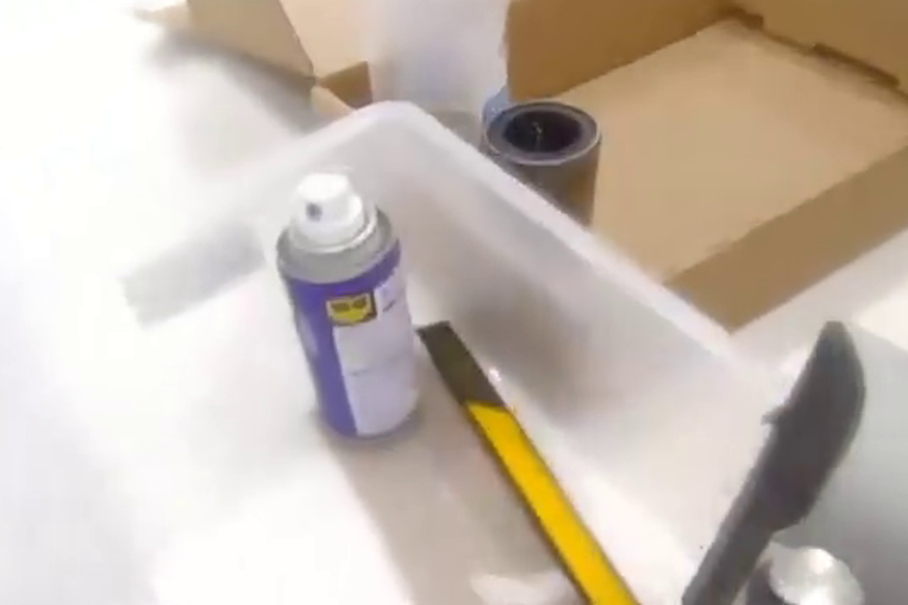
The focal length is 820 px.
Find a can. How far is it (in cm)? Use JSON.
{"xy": [346, 319], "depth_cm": 28.6}
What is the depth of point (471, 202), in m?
0.313
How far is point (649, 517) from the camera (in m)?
0.299
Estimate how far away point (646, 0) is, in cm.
49.4
